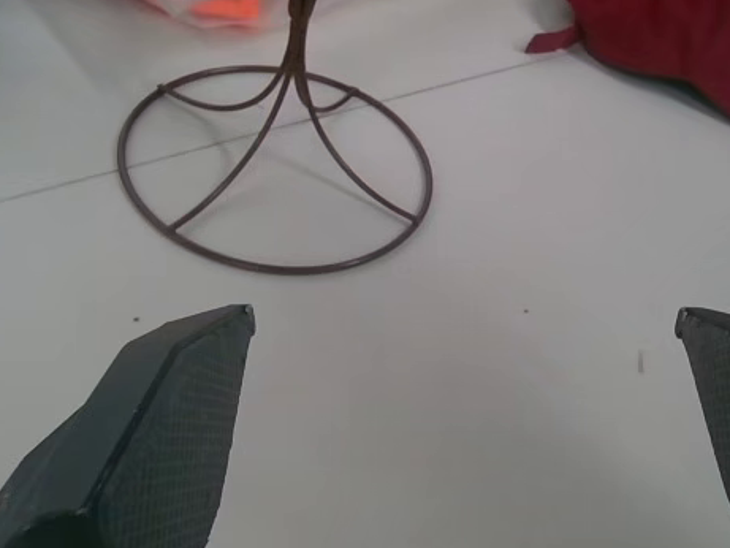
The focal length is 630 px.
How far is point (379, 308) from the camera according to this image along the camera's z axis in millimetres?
271

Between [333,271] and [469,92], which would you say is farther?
[469,92]

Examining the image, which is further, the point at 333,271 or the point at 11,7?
the point at 11,7

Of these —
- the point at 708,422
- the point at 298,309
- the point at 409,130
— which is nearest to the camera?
the point at 708,422

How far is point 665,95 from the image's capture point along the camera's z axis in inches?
17.54

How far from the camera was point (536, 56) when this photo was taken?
0.445 m

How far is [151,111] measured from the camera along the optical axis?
33.0cm

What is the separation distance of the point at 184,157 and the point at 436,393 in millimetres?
169

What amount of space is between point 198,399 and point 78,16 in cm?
36.4

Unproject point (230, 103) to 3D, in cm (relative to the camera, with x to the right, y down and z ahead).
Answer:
(-7.2, -9.2, 34.5)

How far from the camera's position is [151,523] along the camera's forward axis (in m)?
0.066

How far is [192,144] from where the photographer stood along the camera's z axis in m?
0.318

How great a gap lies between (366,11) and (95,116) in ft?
0.673

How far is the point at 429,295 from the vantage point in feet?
0.919

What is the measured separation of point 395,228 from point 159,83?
0.155m

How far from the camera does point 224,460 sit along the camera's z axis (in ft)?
0.289

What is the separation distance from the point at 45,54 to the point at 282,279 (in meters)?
0.195

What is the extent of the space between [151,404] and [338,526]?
0.513 feet

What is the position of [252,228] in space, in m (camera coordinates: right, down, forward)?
(-0.050, -0.020, 0.289)

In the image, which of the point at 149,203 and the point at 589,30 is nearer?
the point at 149,203

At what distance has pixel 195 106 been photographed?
1.109 feet

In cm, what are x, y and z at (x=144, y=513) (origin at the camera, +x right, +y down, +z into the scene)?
(-2.2, 2.5, 6.5)

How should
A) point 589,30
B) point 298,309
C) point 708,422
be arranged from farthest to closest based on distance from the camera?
point 589,30, point 298,309, point 708,422
